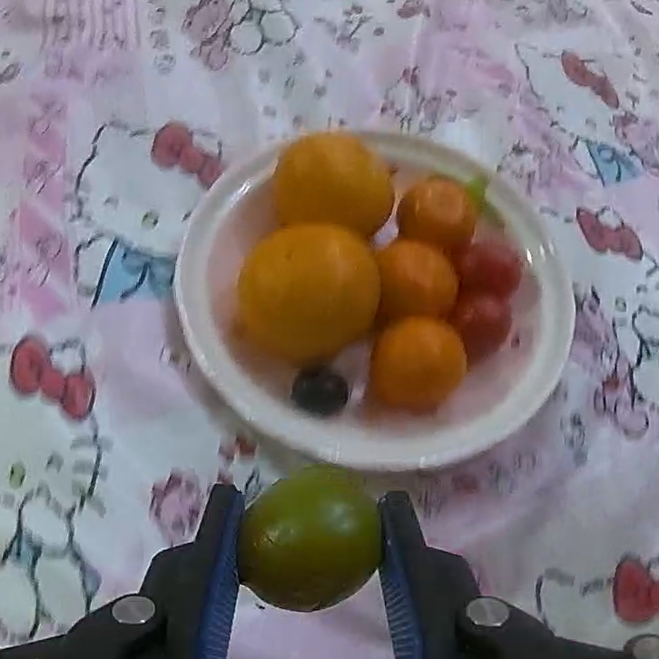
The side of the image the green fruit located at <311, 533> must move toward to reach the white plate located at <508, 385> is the right.
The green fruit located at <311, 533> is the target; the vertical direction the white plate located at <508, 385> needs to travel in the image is down.
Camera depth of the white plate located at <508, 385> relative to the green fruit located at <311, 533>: farther.
